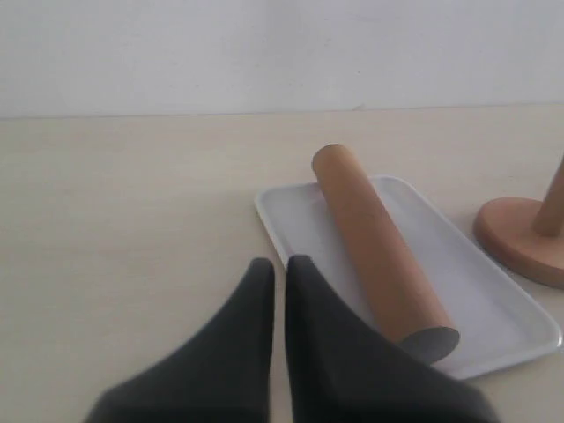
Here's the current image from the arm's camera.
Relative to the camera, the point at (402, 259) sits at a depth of 13.5 in.
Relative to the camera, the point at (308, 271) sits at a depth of 4.2 in.
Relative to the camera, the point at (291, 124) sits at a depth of 26.6 in.
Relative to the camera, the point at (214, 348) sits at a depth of 2.8 in.
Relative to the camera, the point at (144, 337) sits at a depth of 12.6 in.
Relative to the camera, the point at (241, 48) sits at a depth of 25.1 in.
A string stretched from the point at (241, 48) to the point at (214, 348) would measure 24.2 in.
